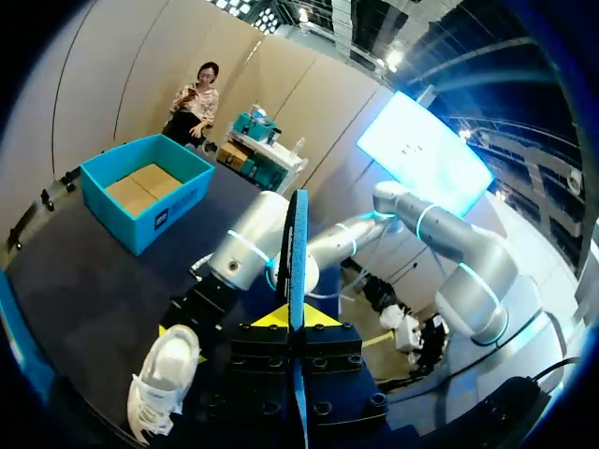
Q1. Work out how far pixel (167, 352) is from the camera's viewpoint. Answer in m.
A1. 0.244 m or so.

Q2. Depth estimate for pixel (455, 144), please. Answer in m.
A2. Pixel (455, 144) sits about 1.018 m away.

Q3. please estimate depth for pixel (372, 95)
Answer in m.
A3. Pixel (372, 95) sits about 1.556 m away.

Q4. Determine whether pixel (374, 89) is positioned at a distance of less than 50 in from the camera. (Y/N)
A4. N

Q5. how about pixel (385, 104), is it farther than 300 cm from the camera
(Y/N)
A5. N

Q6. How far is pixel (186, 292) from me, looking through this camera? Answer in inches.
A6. 16.6 in from the camera.

